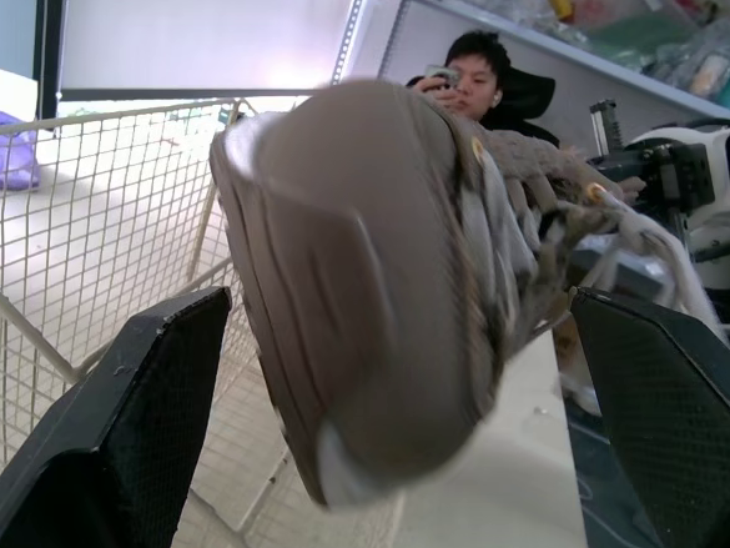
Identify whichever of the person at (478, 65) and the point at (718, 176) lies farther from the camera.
The person at (478, 65) is more distant.
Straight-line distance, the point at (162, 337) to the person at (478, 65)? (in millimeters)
Best guess: 1302mm.
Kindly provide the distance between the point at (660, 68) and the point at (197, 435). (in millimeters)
Around 1615mm.
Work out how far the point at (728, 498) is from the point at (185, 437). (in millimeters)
76mm or so.
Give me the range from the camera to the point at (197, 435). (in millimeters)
Roughly 84mm from the viewpoint.
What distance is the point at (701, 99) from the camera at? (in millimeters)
Around 1293mm.
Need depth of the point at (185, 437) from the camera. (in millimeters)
I'd say 78mm.
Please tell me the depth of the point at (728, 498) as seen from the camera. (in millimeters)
63mm from the camera.
